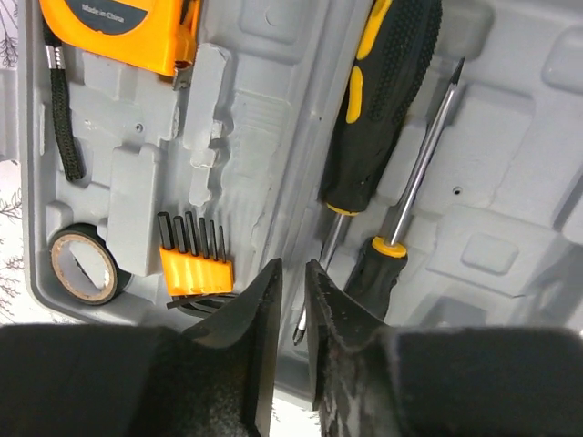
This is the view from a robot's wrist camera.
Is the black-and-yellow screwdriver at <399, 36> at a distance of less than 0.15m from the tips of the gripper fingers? Yes.
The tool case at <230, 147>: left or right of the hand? Left.
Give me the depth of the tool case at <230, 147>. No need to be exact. 0.15m.
